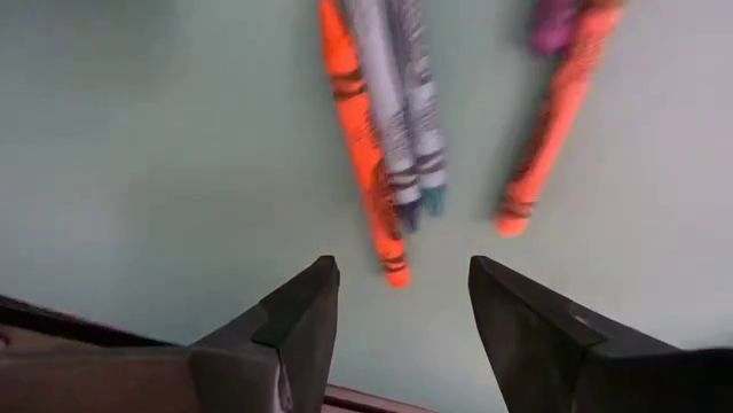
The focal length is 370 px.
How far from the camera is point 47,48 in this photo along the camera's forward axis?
0.089 meters

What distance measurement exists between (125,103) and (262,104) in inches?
1.43

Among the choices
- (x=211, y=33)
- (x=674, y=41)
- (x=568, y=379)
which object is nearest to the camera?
(x=568, y=379)

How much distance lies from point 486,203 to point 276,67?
0.091 m

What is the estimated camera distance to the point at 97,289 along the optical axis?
0.438 feet

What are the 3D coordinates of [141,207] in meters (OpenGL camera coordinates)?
(-0.074, 0.001, -0.119)

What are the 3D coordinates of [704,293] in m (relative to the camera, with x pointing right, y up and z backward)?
(0.195, -0.049, -0.214)

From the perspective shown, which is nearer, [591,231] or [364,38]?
[364,38]

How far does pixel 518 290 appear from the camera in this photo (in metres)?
0.080

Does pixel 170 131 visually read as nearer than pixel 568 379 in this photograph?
No

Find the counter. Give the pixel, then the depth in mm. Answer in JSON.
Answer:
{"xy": [150, 149], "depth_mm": 108}

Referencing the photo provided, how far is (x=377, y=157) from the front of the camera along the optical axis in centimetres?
11.8

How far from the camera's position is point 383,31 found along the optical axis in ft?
0.325

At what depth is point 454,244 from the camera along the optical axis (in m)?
0.155

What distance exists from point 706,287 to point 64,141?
306 millimetres

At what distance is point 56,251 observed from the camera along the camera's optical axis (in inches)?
4.82

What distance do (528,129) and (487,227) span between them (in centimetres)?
4.4

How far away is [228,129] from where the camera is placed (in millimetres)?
109
